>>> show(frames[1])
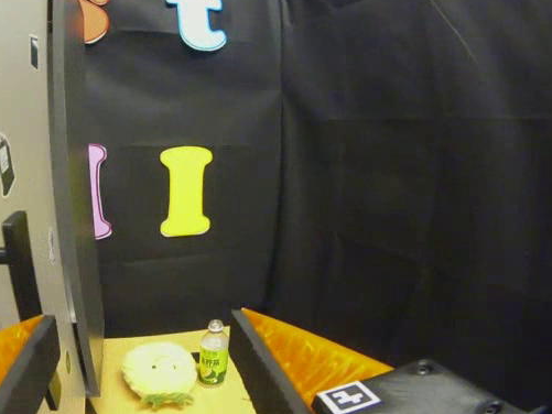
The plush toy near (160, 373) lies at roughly 0.67 m from the camera.
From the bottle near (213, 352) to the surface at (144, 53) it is 0.96 m.
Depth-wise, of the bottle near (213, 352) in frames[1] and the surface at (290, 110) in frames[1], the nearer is the bottle near (213, 352) in frames[1].
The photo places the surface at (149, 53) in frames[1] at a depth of 0.95 m.
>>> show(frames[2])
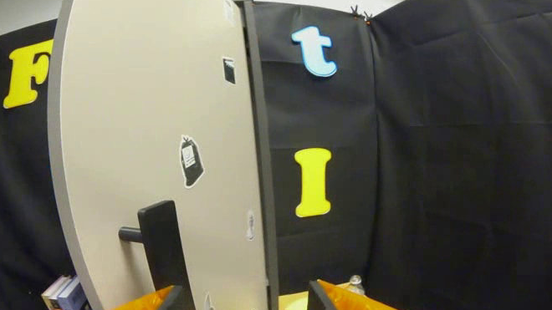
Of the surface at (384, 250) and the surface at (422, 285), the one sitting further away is the surface at (384, 250).
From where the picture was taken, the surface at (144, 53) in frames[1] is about 0.94 m away.
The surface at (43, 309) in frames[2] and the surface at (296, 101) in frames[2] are 1.56 m apart.
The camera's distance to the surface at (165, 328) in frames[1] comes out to 1.18 m.
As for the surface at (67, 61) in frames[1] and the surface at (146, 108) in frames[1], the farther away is the surface at (146, 108) in frames[1].
